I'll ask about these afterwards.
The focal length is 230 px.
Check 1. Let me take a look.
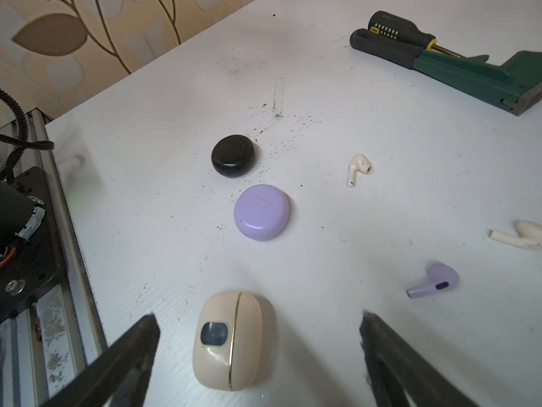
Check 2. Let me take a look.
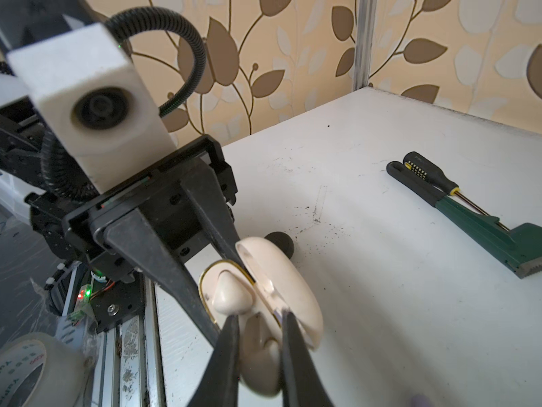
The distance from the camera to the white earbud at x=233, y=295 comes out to 10 cm.
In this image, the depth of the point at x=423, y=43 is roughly 57 cm.
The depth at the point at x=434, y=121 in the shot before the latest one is 24 cm.
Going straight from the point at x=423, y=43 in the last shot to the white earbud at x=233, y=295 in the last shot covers 73 cm.
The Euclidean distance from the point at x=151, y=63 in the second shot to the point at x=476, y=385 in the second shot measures 69 cm.
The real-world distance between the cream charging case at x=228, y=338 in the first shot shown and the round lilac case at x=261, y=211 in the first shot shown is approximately 9 cm.
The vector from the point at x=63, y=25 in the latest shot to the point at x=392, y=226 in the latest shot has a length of 38 cm.
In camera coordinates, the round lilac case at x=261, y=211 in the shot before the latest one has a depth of 19 cm.
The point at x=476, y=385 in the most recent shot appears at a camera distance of 21 cm.
